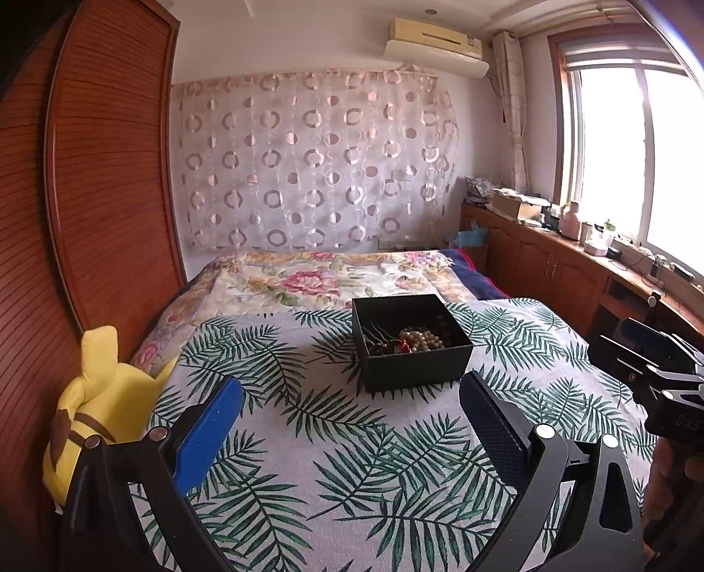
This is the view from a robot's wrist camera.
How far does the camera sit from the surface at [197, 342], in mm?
371
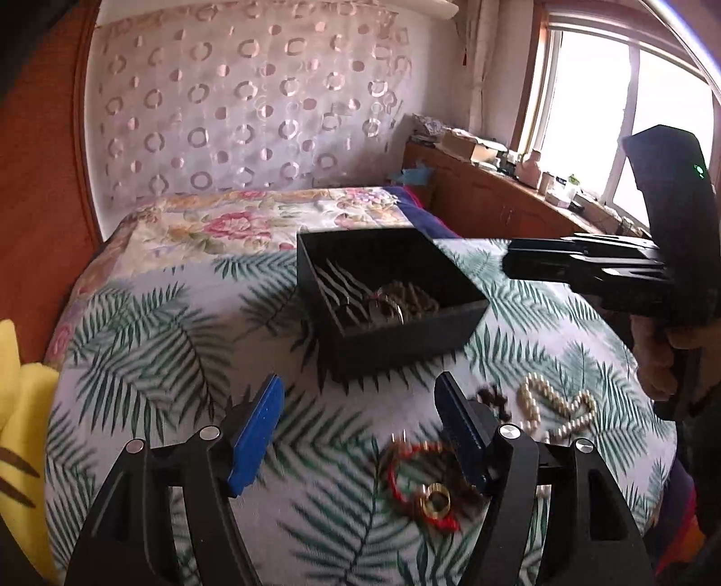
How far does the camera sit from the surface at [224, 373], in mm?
186
